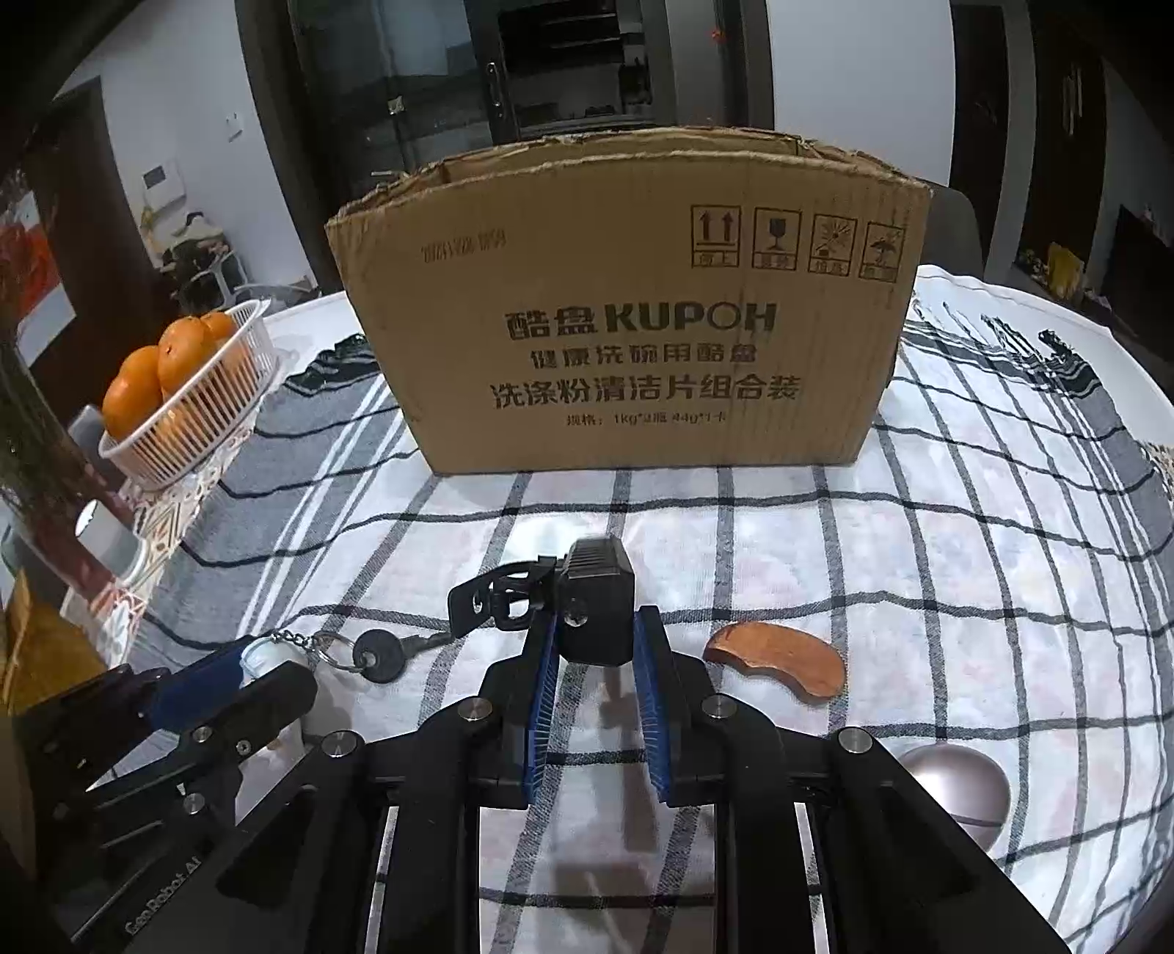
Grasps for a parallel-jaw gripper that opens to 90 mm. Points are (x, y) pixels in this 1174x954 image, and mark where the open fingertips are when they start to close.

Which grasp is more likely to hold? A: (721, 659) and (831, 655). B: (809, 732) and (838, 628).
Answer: B

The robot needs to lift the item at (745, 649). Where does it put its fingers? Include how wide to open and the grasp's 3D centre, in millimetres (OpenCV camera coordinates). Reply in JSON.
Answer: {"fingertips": [[753, 708], [798, 611]], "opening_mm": 45, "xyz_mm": [71, 59, 157]}

